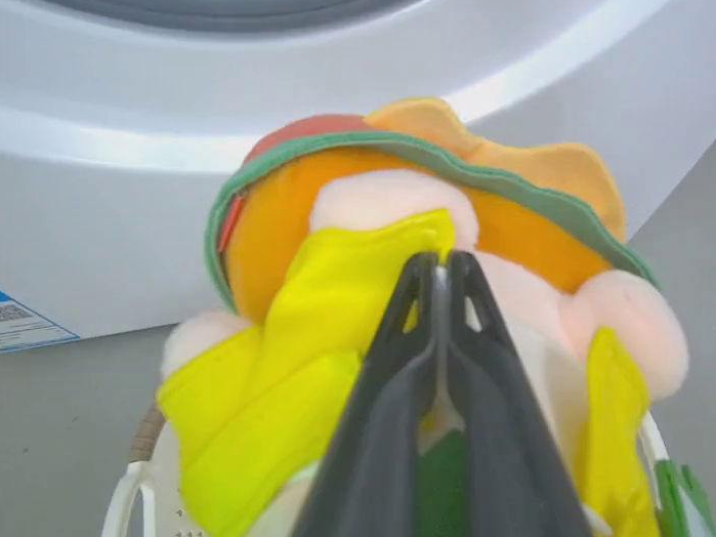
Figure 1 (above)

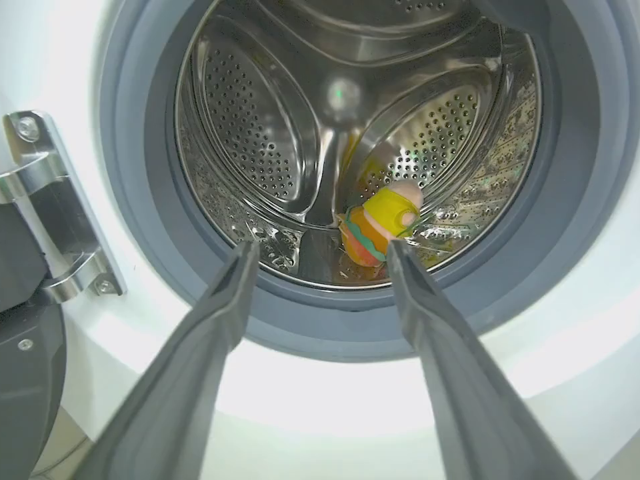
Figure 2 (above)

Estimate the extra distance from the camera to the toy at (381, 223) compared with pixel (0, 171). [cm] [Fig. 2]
34.1 cm
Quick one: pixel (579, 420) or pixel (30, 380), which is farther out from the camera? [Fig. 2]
pixel (579, 420)
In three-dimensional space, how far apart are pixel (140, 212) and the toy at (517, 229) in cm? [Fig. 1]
26.0 cm
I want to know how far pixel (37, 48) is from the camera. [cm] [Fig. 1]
24.8 cm
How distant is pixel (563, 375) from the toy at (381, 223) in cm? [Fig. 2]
31.9 cm
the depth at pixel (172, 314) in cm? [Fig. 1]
47.2 cm
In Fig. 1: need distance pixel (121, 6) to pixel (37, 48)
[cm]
4.8 cm
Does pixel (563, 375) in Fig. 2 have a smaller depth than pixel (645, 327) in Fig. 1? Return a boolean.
false
